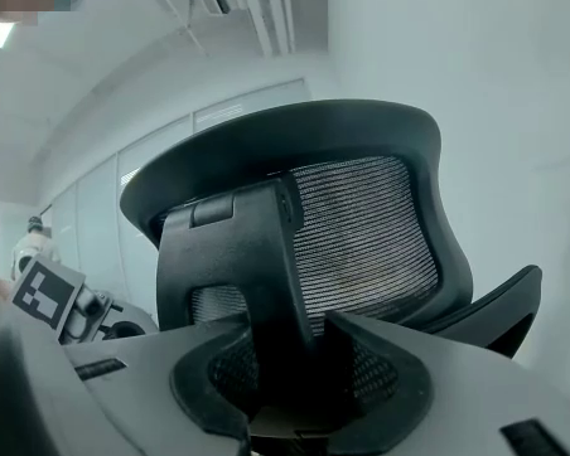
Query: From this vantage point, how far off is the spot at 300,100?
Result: Measured from the camera, the spot at 300,100 is 1.363m away.
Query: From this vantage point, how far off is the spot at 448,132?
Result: Measured from the camera, the spot at 448,132 is 0.397m away.
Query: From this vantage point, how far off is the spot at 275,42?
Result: Measured from the camera, the spot at 275,42 is 1.271m away.
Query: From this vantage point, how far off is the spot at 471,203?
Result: Measured from the camera, the spot at 471,203 is 0.388m away.
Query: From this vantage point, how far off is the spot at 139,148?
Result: Measured from the camera, the spot at 139,148 is 1.678m away.
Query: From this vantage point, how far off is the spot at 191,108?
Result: Measured from the camera, the spot at 191,108 is 1.551m away.
